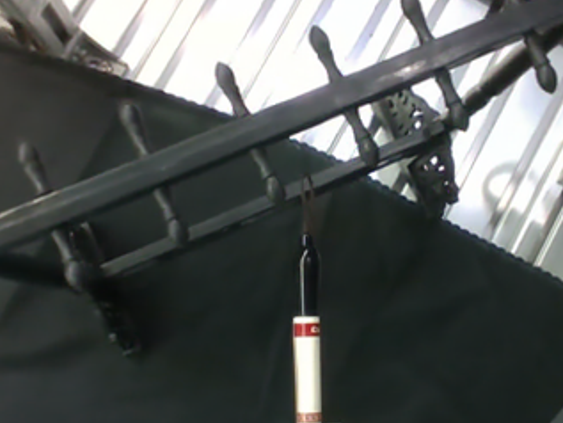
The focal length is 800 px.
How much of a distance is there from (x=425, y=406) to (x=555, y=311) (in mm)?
126

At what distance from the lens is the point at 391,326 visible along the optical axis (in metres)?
0.611

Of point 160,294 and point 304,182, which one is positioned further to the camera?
point 160,294

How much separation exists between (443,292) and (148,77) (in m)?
0.282

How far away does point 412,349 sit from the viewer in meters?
0.610

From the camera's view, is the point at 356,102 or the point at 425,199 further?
the point at 425,199

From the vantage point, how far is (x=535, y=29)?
0.283 meters

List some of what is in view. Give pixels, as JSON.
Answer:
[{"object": "brush", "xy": [306, 352]}]

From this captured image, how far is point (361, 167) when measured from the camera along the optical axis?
49.6cm

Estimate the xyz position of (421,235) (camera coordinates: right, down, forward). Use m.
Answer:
(0.109, 0.019, 0.620)

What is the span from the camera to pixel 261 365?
1.977 ft

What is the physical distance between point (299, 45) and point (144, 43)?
0.120 meters

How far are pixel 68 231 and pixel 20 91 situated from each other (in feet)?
1.250

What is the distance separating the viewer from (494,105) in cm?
64.1

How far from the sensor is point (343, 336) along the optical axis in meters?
0.608

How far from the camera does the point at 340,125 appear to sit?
2.068 ft

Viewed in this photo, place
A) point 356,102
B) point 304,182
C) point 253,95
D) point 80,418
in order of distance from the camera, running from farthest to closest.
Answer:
point 253,95, point 80,418, point 304,182, point 356,102

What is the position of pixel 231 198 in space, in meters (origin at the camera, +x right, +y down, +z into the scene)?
(-0.038, -0.010, 0.616)
